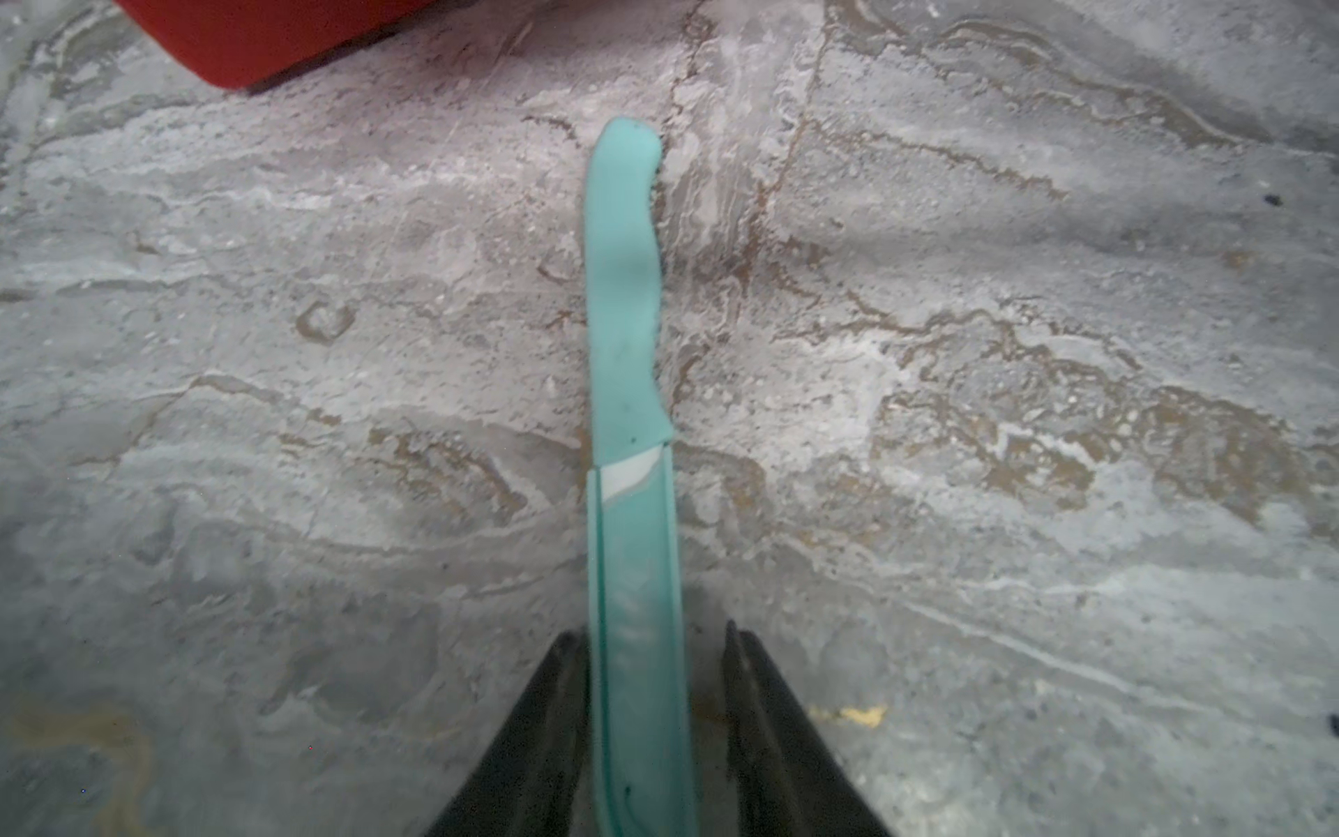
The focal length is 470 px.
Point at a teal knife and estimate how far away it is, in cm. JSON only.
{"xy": [639, 669], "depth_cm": 9.4}
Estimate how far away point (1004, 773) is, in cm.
9.0
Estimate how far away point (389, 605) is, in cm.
9.9
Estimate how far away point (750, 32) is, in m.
0.142
